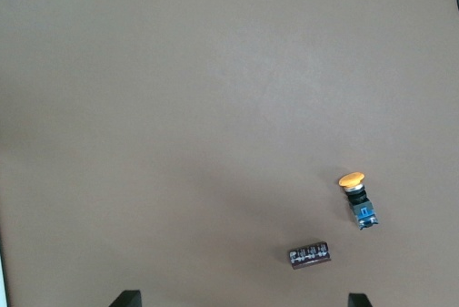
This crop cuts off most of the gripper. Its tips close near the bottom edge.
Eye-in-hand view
Operator: How far away along the pointing direction is the orange-yellow button from the gripper fingertips?
Robot: 14.0 inches
Operator: Is 30 inches more than the distance from the fingertips to the dark cylinder? Yes or no?
Robot: yes
Operator: Does the orange-yellow button lie on the left-hand or right-hand side of the gripper?
Robot: right
